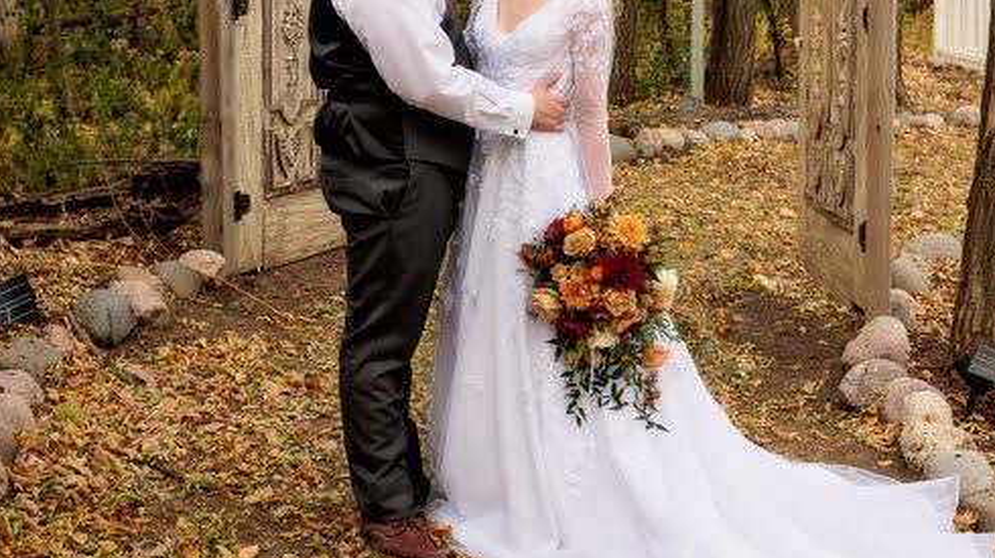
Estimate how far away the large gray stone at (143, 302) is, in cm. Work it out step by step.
Edges: (121, 277), (159, 320)
True size: about 24.0 cm
Apparent size = sqrt((159 - 121)^2 + (320 - 277)^2) = 57 px
Focal length: about 1750 px
Distance = focal length * true size / apparent size = 1750 * 24.0 / 57 = 736.8 cm
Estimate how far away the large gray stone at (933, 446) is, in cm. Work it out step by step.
Edges: (906, 465), (965, 433)
True size: about 22.4 cm
Apparent size = sqrt((965 - 906)^2 + (465 - 433)^2) = 67 px
Distance = focal length * true size / apparent size = 1750 * 22.4 / 67 = 585.1 cm
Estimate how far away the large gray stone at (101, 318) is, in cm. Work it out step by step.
Edges: (84, 293), (126, 341)
True size: about 25.5 cm
Apparent size = sqrt((126 - 84)^2 + (341 - 293)^2) = 64 px
Distance = focal length * true size / apparent size = 1750 * 25.5 / 64 = 697.3 cm
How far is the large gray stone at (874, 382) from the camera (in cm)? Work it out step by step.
Edges: (846, 407), (898, 363)
True size: about 25.5 cm
Apparent size = sqrt((898 - 846)^2 + (407 - 363)^2) = 68 px
Distance = focal length * true size / apparent size = 1750 * 25.5 / 68 = 656.2 cm
